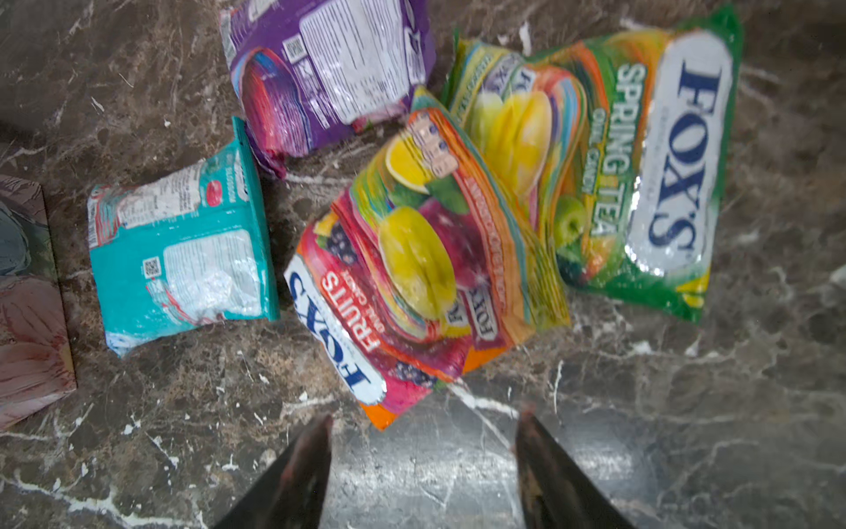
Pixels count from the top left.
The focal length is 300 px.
- To crop this photo so the teal packet at column 177, row 234 stays in but the purple packet at column 327, row 63 is cut off, which side should I trim from, right or left?
- Right.
- A vertical line starts at the photo's centre and slides sideways. To reach a side edge without ever crossing the teal packet at column 177, row 234, which way should it slide, left or right?
- Right.
